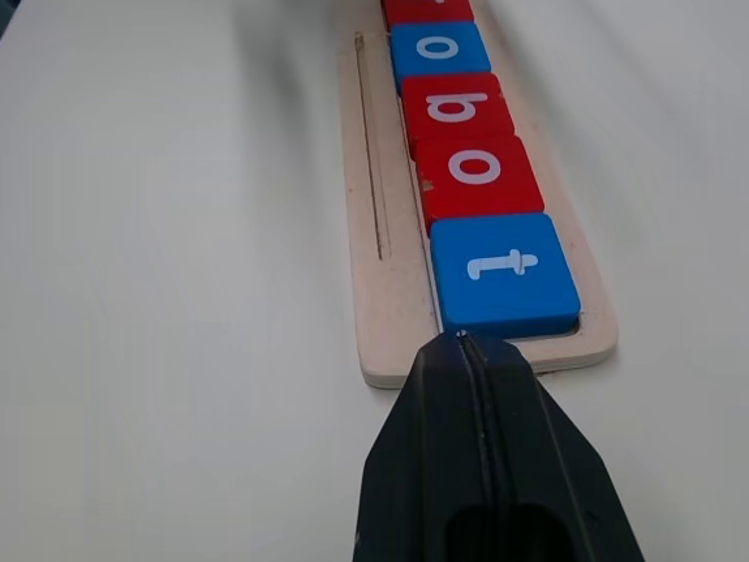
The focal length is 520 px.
Is the 3in opening of the gripper wide enough for the red tile at (473, 176)? Answer yes or no.
Yes
Picture-wise, does getting the blue tile at (502, 274) to the red tile at (473, 176) require moving it down or up?
Up
To land on the red tile at (473, 176), should the long pale wooden tray at (395, 300) move up or down on screen?
Up
